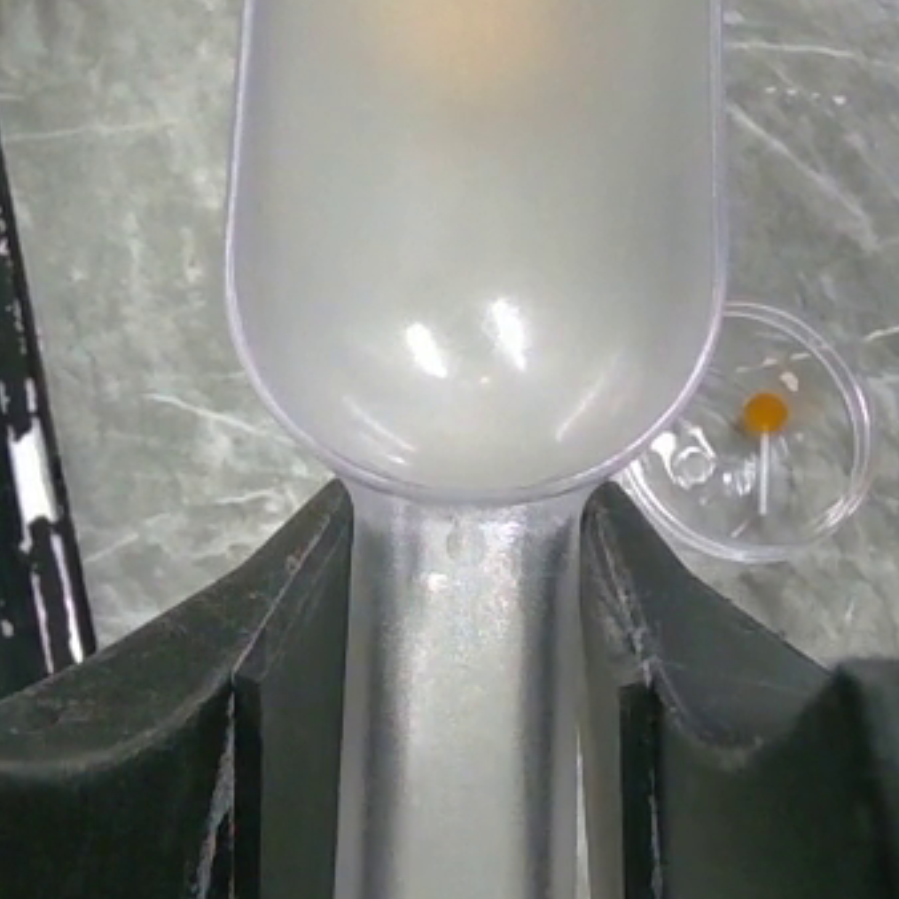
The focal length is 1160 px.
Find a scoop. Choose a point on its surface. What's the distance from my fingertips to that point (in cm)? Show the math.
Where the fingertips would meet: pixel (476, 507), depth ~ 14.9 cm
Scoop: pixel (472, 200), depth ~ 13.3 cm
Forward = object depth - fingertip depth = 13.3 - 14.9 = -1.6 cm
Right of the fingertips ~ 0.0 cm
Down from the fingertips ~ -3.7 cm
Distance = sqrt(forward**2 + right**2 + down**2) = sqrt((-1.6)**2 + 0.0**2 + (-3.7)**2) = 4.0 cm
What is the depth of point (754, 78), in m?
0.47
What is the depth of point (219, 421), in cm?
38.4
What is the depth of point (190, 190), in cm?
41.0
